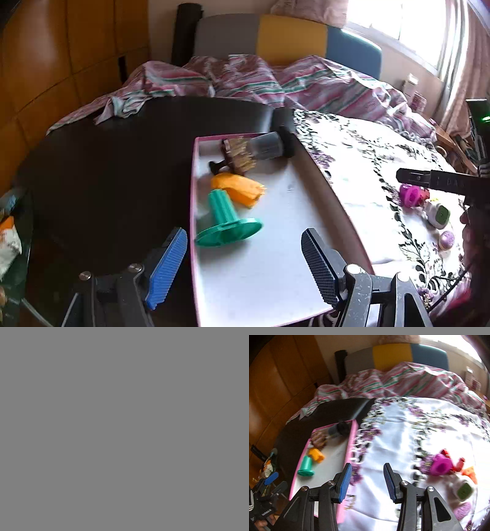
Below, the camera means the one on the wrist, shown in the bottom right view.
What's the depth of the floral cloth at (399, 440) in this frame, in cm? Seen from the camera, the floral cloth at (399, 440) lies at a depth of 25.3 cm.
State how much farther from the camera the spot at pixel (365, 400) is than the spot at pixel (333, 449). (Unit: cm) Subtracting the depth of the spot at pixel (333, 449) from that of the spot at pixel (365, 400) gives 17.7 cm.
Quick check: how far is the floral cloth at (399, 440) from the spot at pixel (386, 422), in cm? The vector from the floral cloth at (399, 440) to the spot at pixel (386, 422) has a length of 8.6 cm.
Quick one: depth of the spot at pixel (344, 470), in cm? The camera sees the spot at pixel (344, 470) at a depth of 10.2 cm.
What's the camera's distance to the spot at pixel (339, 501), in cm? The spot at pixel (339, 501) sits 6.2 cm from the camera.
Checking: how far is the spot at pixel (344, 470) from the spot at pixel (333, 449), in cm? The estimated distance from the spot at pixel (333, 449) to the spot at pixel (344, 470) is 19.9 cm.
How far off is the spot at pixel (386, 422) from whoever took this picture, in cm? The z-distance from the camera to the spot at pixel (386, 422) is 30.7 cm.
